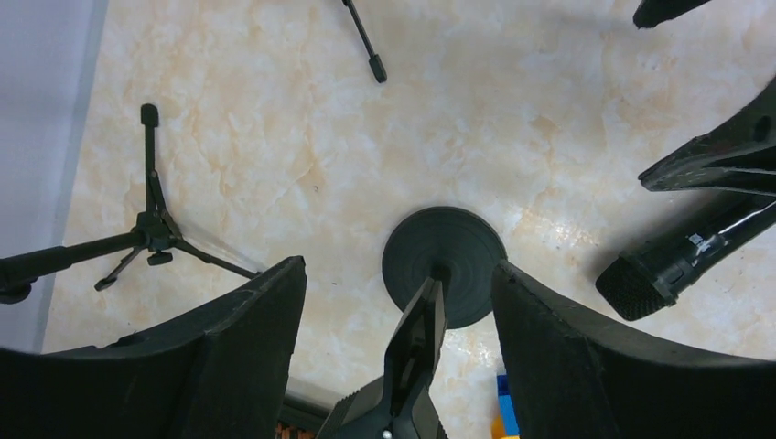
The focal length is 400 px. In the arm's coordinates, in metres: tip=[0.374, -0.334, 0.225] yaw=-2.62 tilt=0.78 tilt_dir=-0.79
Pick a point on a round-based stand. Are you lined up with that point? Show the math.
Round-based stand: pixel (443, 238)
Where the gripper would land, going straight down: (451, 215)
Offset right in the picture ≈ -0.006 m
Offset up in the picture ≈ -0.018 m
Picture right, in the arm's axes = (cos(yaw), sin(yaw)) = (cos(-2.62), sin(-2.62)) = (-0.867, -0.498)
Picture up, in the arm's axes = (-sin(yaw), cos(yaw)) = (0.498, -0.867)
Move = offset right * picture right + offset up * picture up = -0.006 * (-0.867, -0.498) + (-0.018) * (0.498, -0.867) = (-0.004, 0.019) m
Target = tip + move = (0.374, -0.334) + (-0.004, 0.019) = (0.370, -0.315) m
Distance to move = sqrt((-0.004)^2 + 0.019^2) = 0.019 m
Lined up (within 0.02 m)? 0.019 < 0.02, so yes
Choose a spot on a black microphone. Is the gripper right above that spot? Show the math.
Black microphone: pixel (642, 283)
Where the gripper would land, going straight down: (451, 215)
Offset right in the picture ≈ 0.139 m
Offset up in the picture ≈ -0.041 m
Picture right, in the arm's axes = (cos(yaw), sin(yaw)) = (cos(-2.62), sin(-2.62)) = (-0.867, -0.498)
Picture up, in the arm's axes = (-sin(yaw), cos(yaw)) = (0.498, -0.867)
Move = offset right * picture right + offset up * picture up = 0.139 * (-0.867, -0.498) + (-0.041) * (0.498, -0.867) = (-0.141, -0.034) m
Target = tip + move = (0.374, -0.334) + (-0.141, -0.034) = (0.233, -0.368) m
Distance to move = sqrt((-0.141)^2 + (-0.034)^2) = 0.145 m
Lined up (within 0.02 m)? 0.145 >= 0.02, so no
